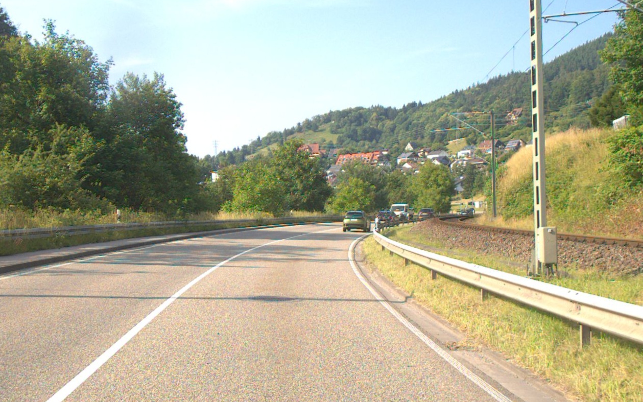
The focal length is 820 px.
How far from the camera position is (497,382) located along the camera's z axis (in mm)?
7949

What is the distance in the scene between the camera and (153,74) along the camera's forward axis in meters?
50.5

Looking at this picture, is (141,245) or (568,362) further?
(141,245)

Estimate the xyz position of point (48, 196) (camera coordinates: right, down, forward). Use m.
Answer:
(-12.29, -0.21, 36.53)

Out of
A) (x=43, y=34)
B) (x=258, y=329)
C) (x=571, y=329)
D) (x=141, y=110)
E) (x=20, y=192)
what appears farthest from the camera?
(x=141, y=110)

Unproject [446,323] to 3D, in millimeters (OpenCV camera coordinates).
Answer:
(1770, 1660, 11855)

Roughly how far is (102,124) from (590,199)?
2634 centimetres

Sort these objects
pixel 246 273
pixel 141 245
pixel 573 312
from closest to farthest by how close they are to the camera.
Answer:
pixel 573 312 → pixel 246 273 → pixel 141 245

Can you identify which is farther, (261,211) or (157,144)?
(261,211)

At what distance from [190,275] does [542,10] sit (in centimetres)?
980

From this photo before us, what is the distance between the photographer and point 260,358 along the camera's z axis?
8685 mm

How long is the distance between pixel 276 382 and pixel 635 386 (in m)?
3.06

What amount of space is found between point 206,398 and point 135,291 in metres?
8.66

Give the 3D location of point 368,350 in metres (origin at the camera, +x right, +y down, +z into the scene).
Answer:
(0.54, 1.66, 9.60)

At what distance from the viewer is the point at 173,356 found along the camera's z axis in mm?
8696

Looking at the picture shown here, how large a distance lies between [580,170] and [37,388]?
160 feet

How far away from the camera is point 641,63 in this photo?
5156 centimetres

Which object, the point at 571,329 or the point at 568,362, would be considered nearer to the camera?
the point at 568,362

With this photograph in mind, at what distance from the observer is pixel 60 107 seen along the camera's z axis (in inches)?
1647

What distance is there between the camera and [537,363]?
8413 millimetres

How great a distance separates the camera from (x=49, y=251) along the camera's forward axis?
83.0ft

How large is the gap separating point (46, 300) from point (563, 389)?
348 inches

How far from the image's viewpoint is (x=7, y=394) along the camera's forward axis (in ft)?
22.2
